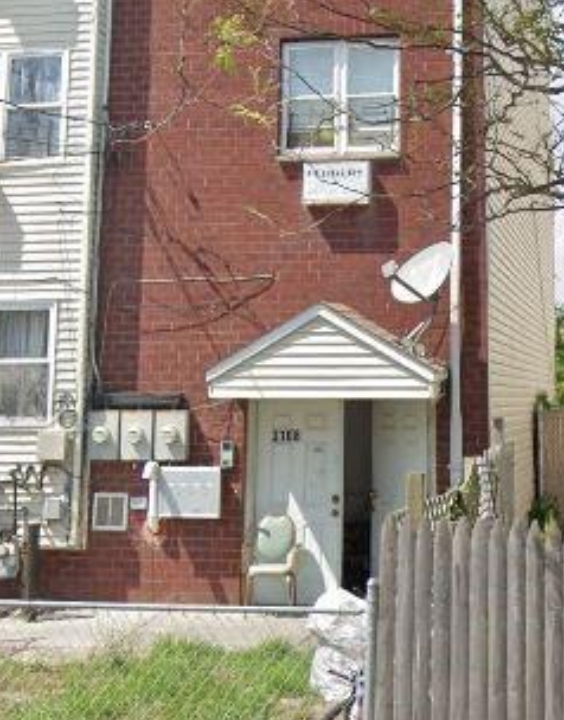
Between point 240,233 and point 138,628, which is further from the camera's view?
point 240,233

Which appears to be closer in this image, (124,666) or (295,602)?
(124,666)

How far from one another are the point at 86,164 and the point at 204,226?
5.53 ft

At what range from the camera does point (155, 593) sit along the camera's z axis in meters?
15.5

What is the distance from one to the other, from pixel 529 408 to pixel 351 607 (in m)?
13.4

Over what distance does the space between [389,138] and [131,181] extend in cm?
321

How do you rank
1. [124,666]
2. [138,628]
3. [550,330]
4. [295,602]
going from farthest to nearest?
[550,330] > [295,602] > [138,628] > [124,666]

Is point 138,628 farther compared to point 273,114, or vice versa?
point 273,114

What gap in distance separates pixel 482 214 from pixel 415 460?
2871mm

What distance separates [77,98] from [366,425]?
5.26 m

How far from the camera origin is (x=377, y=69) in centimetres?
1575

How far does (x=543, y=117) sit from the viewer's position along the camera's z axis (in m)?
19.8

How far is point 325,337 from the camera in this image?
47.5 feet

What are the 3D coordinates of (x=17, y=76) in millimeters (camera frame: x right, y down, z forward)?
(-3276, -3505, 16606)

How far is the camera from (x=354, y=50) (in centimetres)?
1561

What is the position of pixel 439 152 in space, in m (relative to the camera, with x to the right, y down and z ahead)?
(1.77, -2.32, 15.20)

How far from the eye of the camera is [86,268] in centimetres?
1600

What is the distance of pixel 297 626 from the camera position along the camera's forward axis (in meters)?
12.0

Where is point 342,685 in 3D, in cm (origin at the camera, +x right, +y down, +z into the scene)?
(33, 180, 779)

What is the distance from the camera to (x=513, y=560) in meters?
6.39

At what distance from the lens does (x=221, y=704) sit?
8.98 m

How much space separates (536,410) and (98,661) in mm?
12505

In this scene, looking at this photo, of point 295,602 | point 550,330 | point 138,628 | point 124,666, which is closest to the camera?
point 124,666
